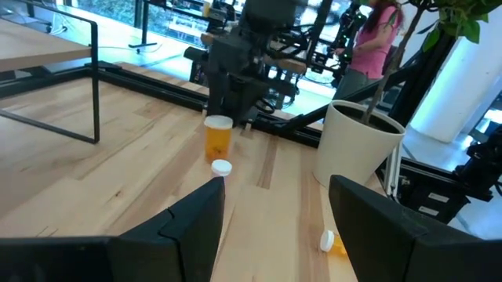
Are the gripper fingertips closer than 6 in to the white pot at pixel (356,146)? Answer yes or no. no
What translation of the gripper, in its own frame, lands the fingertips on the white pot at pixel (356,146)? 6.1 in right; 3.5 in down; 11.3 in forward
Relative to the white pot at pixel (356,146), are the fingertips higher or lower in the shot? lower
